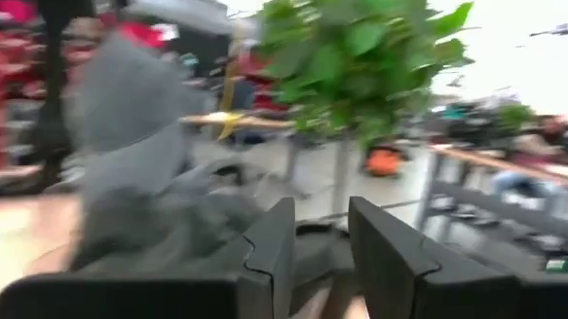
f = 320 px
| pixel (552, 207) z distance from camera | 2.25 metres |
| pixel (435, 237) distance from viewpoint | 2.62 metres |
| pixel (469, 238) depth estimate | 2.47 metres |
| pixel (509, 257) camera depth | 2.19 metres |
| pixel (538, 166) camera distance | 2.19 metres |
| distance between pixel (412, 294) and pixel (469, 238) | 2.87 metres |
